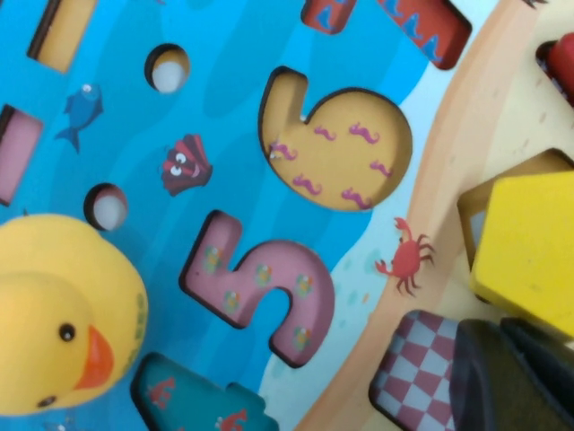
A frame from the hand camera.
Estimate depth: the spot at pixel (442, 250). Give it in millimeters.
I'd estimate 110 mm.
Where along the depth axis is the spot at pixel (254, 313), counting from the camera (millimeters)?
Roughly 117 mm.
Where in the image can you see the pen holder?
I can't tell, because I don't see any pen holder.
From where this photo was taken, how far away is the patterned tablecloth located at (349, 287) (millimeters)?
I can't spot any patterned tablecloth.
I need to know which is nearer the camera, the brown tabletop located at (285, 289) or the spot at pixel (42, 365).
I can't find the brown tabletop in this picture.
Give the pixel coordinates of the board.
(224, 108)
